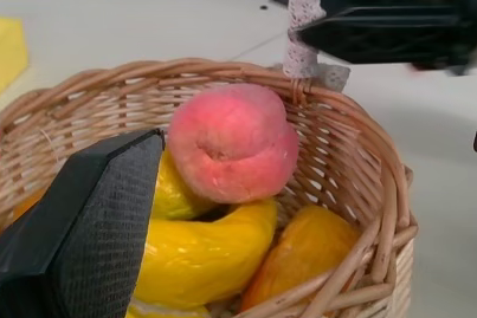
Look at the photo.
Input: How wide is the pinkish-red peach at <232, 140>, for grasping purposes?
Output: 6.1 centimeters.
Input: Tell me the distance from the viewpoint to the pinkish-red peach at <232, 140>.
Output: 22.1 centimeters.
